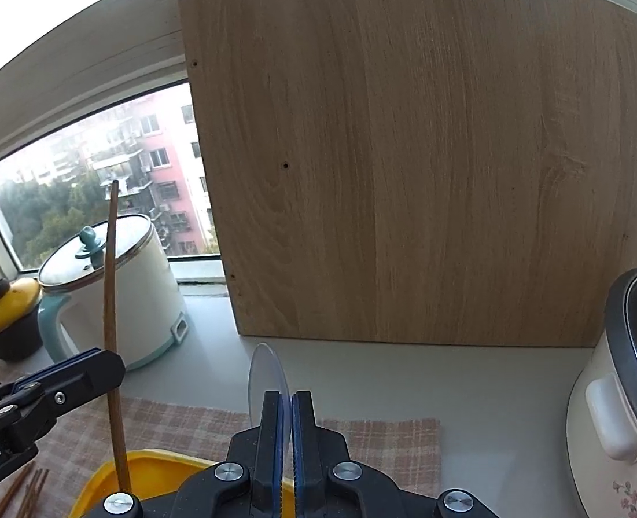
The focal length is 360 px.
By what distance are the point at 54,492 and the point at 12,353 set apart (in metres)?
0.30

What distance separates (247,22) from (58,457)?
0.51 meters

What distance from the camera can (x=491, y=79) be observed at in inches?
10.51

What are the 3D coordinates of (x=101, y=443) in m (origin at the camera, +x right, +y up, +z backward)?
(-0.239, -0.197, -0.300)

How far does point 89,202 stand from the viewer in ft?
1.77

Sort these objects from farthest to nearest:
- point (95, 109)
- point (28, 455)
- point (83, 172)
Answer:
point (83, 172) > point (95, 109) > point (28, 455)

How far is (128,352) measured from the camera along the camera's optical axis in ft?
1.23

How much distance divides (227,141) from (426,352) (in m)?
0.31

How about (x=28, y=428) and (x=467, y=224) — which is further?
(x=467, y=224)

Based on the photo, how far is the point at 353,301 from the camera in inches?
15.27

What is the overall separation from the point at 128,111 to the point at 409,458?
56.0 cm

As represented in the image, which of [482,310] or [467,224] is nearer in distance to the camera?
[467,224]

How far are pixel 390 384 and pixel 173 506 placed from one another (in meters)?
0.33

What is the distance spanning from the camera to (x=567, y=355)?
34.8 cm

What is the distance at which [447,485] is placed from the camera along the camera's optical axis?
24.8 cm

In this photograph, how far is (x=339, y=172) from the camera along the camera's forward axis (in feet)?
1.09

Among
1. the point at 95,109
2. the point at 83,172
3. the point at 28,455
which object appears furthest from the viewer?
the point at 83,172

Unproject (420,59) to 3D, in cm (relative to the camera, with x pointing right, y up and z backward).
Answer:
(9.3, 18.0, -27.4)

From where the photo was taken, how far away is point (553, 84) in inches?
9.92

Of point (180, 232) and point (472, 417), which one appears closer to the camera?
point (472, 417)

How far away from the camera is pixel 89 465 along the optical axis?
0.28m

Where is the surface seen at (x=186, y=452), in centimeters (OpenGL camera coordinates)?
(-12.8, -18.8, -29.4)

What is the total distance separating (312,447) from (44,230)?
0.76 metres
